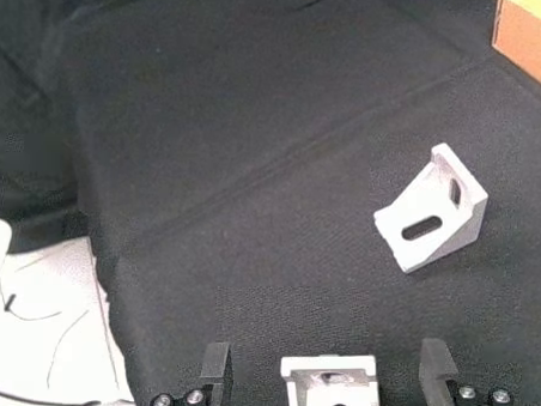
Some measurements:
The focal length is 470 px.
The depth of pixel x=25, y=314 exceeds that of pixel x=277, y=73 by 0.830 metres.
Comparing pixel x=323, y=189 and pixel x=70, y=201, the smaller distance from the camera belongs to pixel x=323, y=189.
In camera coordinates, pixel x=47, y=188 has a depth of 1.158 metres.
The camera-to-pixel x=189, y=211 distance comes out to 0.282 metres.
